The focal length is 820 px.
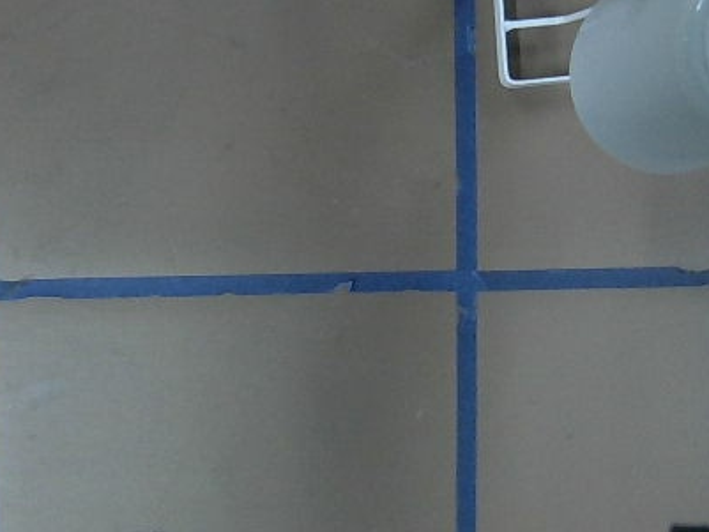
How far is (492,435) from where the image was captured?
0.406 m

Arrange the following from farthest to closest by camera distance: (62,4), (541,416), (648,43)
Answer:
(541,416) → (62,4) → (648,43)

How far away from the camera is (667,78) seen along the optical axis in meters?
0.244

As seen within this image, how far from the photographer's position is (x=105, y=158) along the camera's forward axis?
0.388 m

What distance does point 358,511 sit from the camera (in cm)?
41.1

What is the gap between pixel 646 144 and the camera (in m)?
0.279

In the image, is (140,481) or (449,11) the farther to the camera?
(140,481)

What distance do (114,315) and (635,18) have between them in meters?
0.267

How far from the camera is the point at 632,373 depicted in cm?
40.3

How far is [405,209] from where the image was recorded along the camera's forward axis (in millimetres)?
392

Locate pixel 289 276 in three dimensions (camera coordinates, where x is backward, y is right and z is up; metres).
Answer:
(-0.396, -0.031, -0.005)

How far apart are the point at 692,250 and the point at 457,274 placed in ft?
0.372

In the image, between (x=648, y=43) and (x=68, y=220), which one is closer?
(x=648, y=43)

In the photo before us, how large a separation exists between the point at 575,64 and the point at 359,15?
4.58 inches

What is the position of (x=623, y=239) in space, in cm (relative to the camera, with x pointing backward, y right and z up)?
(-39.4, 12.9, 1.3)

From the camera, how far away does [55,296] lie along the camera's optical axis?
39.6 centimetres

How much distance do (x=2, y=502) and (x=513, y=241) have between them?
28.2cm

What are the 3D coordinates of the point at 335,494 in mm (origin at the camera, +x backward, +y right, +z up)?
(-409, -10, -113)

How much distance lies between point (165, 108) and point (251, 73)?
44 mm

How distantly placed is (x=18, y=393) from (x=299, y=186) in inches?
6.72

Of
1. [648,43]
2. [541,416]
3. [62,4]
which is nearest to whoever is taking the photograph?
[648,43]

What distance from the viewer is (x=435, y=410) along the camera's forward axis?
0.405 meters

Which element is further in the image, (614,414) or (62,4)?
(614,414)
